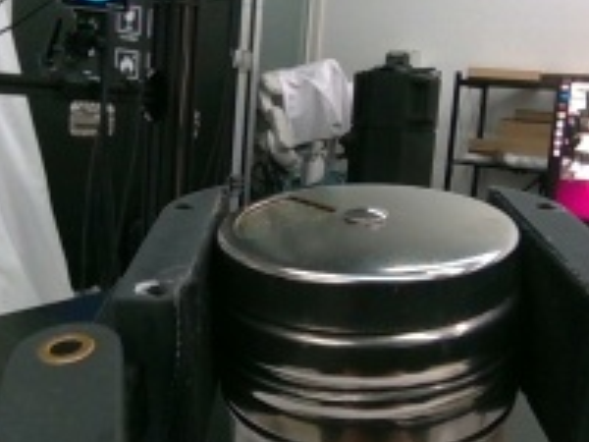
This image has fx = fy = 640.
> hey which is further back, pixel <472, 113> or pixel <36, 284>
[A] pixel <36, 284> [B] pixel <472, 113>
[B] pixel <472, 113>
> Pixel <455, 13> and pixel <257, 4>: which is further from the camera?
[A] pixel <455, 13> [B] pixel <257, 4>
[A] pixel <455, 13>
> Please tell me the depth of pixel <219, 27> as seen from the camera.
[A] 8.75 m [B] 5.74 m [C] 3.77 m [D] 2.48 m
[D] 2.48 m
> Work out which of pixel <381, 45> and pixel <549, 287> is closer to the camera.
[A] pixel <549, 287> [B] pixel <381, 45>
[A] pixel <549, 287>
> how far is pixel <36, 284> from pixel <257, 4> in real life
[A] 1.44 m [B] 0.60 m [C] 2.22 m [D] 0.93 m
[A] 1.44 m
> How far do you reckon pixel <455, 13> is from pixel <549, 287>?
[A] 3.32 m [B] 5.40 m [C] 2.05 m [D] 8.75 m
[A] 3.32 m
